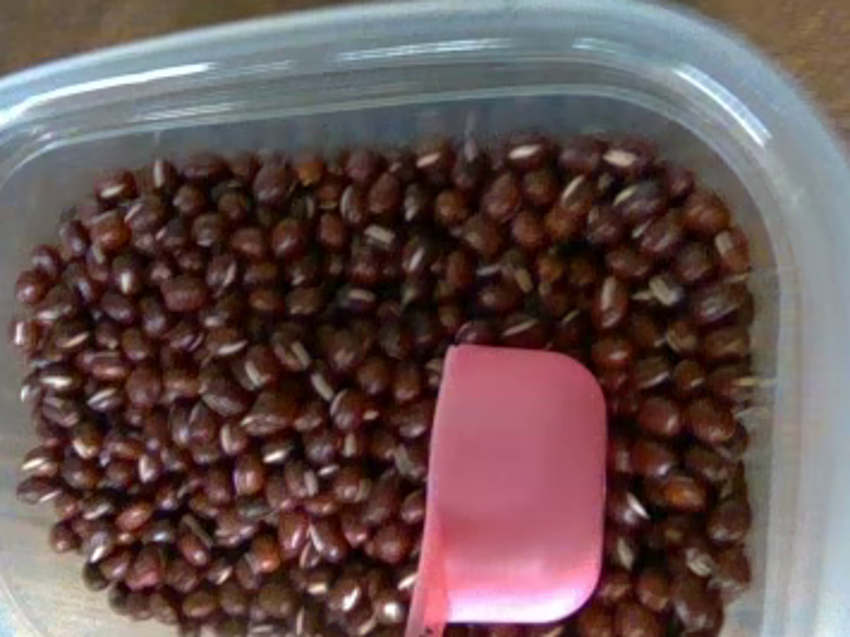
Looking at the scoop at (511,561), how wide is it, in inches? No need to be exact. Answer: approximately 1 in
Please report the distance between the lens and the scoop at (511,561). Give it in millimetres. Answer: approximately 107 mm
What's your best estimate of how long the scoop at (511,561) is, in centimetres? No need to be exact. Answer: approximately 4 cm
